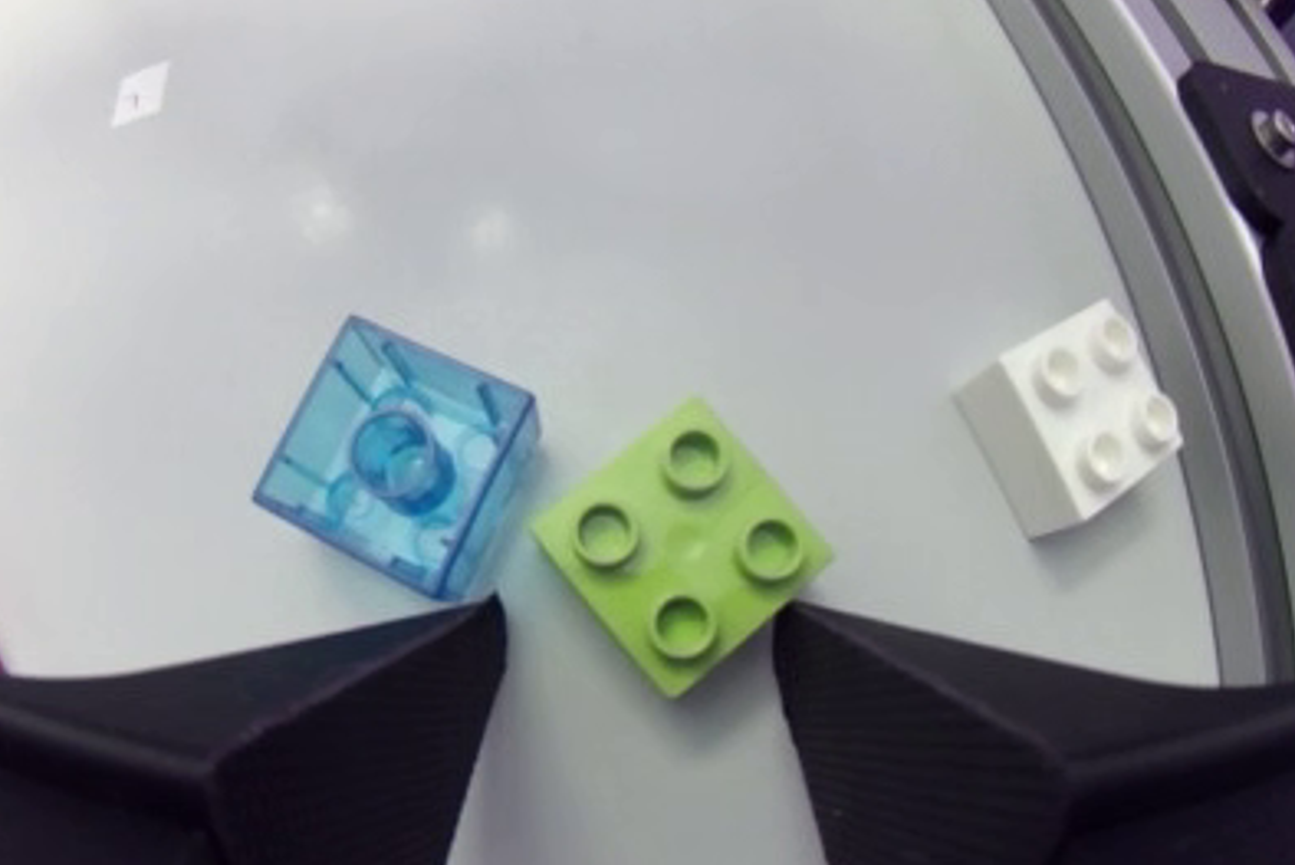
How wide must the gripper open to fit around the lime brick seen at column 685, row 547? In centimetres, please. Reply in plain English.
It measures about 3.0 cm.
Find the depth of the lime brick seen at column 685, row 547. In centimetres, please. Reply in plain English.
10.1 cm from the camera.
